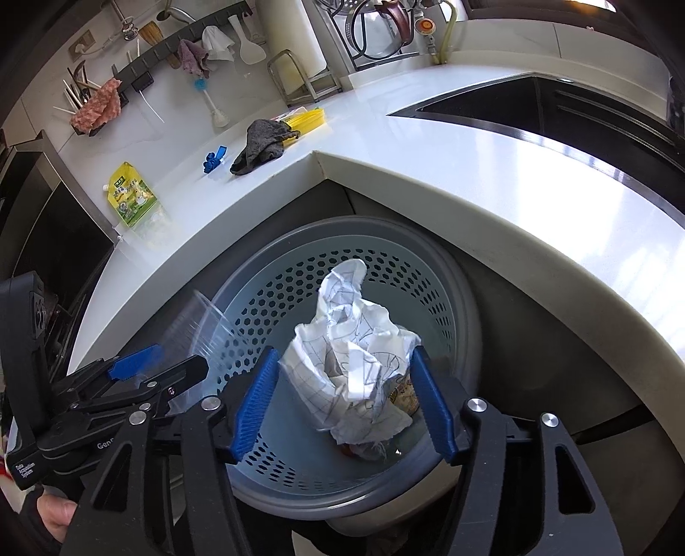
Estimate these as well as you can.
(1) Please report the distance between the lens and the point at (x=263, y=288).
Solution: Approximately 30.2 centimetres.
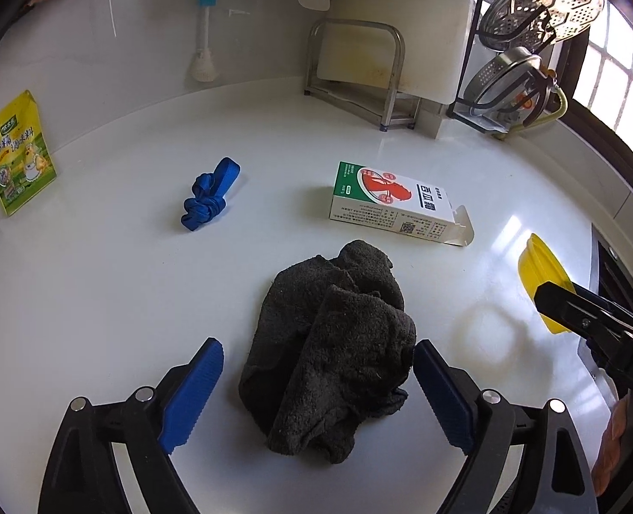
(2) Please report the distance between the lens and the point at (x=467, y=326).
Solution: Approximately 15.4 centimetres.
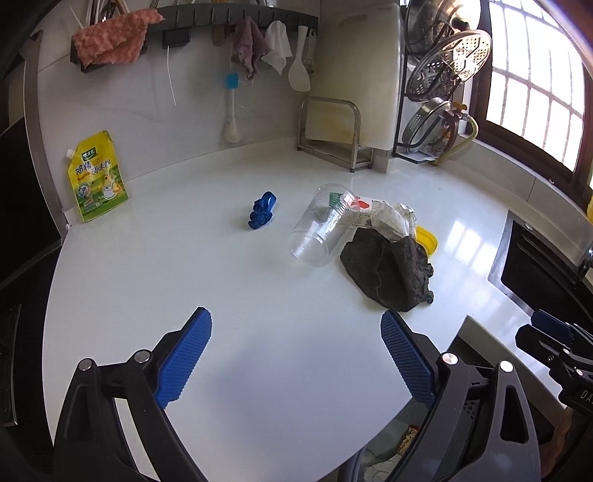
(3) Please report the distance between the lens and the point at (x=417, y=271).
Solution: Approximately 22.4 centimetres.
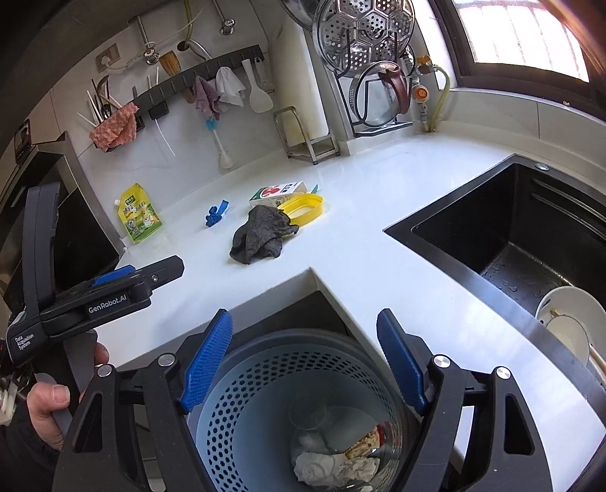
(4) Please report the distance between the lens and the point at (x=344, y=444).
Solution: Approximately 31.8 centimetres.
